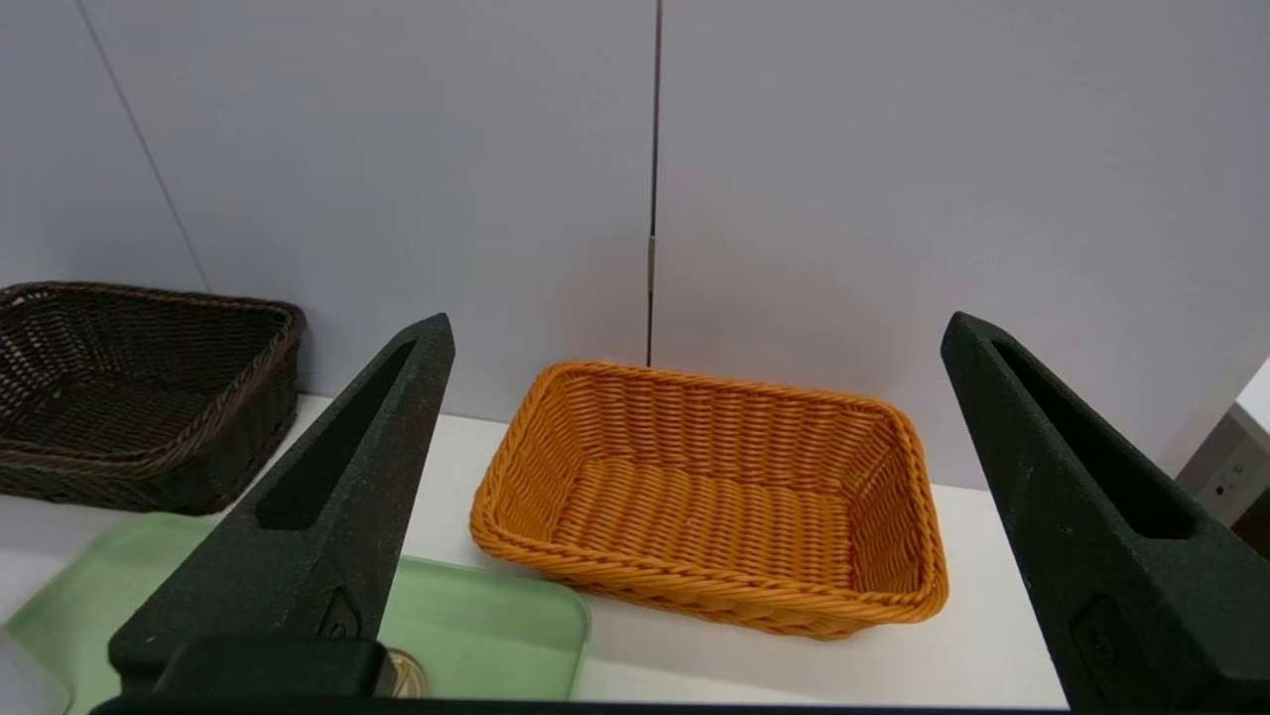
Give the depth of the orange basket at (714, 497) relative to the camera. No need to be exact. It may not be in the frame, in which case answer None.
532 millimeters.
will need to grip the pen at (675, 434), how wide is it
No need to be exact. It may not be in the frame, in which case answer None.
None
